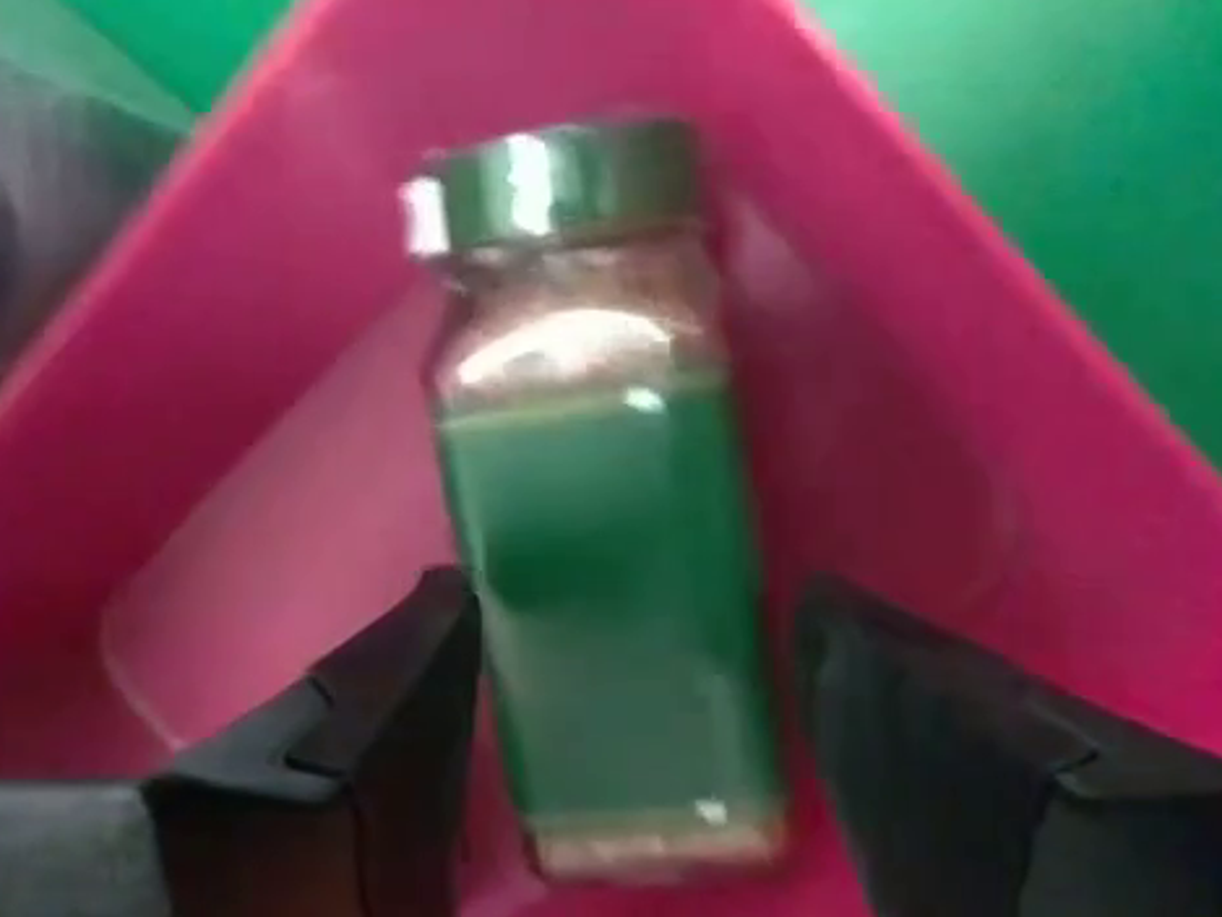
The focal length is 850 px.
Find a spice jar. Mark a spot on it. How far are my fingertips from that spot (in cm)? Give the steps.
Where the fingertips would meet: at (630, 611), depth: about 11.0 cm
Spice jar: at (597, 509), depth: about 10.6 cm
Ahead = object depth - fingertip depth = 10.6 - 11.0 = -0.4 cm
Right of the fingertips: about -0.4 cm
Down from the fingertips: about -1.3 cm
Straight-line distance = sqrt(ahead^2 + right^2 + down^2) = sqrt((-0.4)^2 + (-0.4)^2 + (-1.3)^2) = 1.4 cm
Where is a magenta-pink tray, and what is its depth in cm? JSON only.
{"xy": [102, 509], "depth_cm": 14.5}
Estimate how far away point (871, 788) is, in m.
0.081
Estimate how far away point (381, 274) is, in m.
0.145
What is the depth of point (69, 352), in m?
0.104
